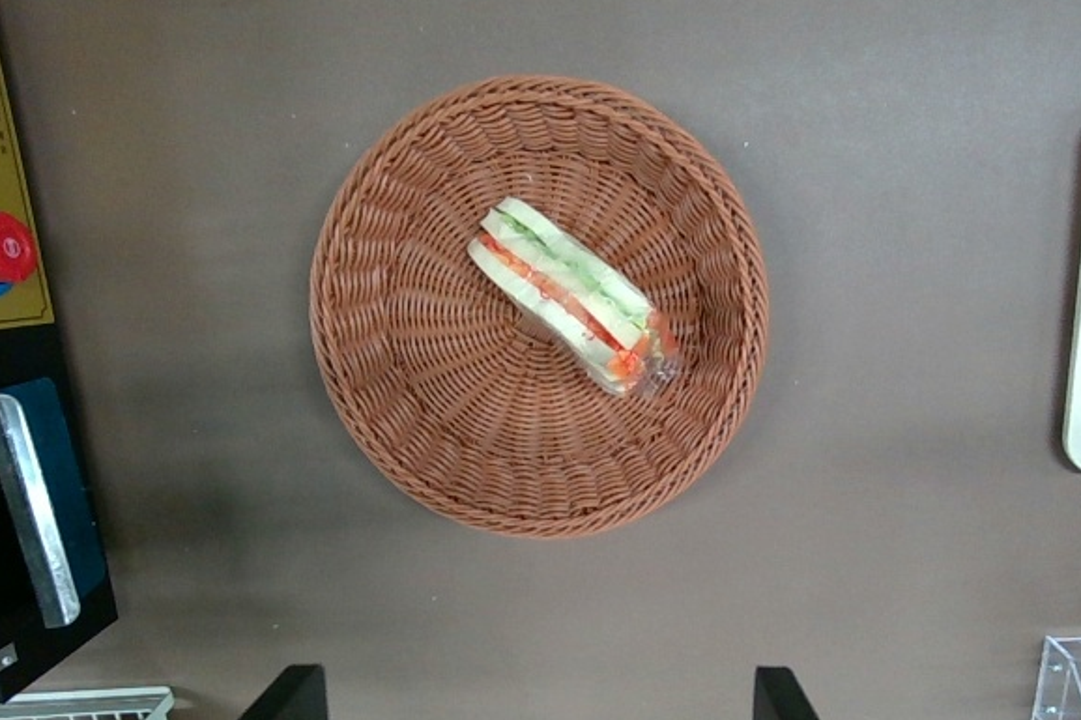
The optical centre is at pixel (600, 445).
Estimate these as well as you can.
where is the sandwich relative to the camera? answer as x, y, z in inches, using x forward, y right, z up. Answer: (16.1, -0.6, 3.3)
